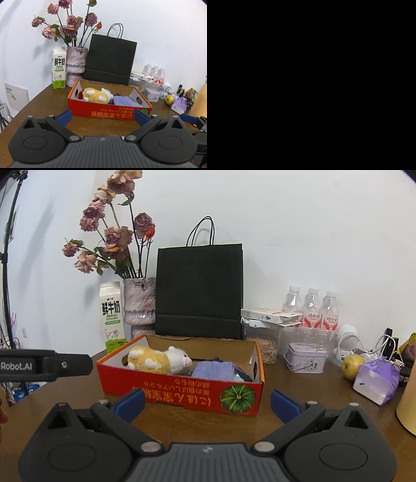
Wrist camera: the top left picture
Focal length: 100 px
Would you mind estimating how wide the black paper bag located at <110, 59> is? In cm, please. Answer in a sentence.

From the image, the width of the black paper bag located at <110, 59> is estimated at 25.0 centimetres.

